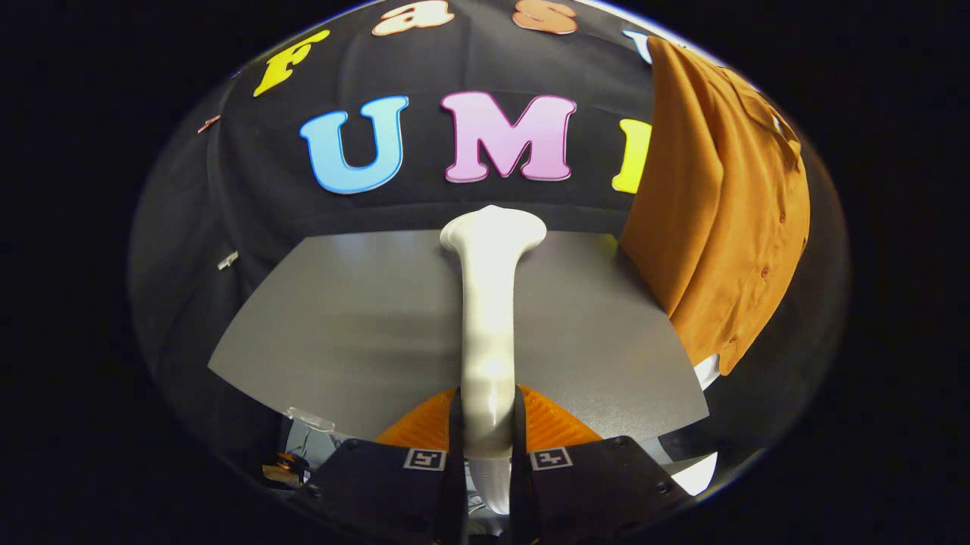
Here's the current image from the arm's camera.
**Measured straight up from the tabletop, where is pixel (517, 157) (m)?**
0.051

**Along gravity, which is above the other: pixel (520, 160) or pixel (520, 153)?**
pixel (520, 153)

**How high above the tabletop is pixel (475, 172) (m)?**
0.000

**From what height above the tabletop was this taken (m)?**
0.176

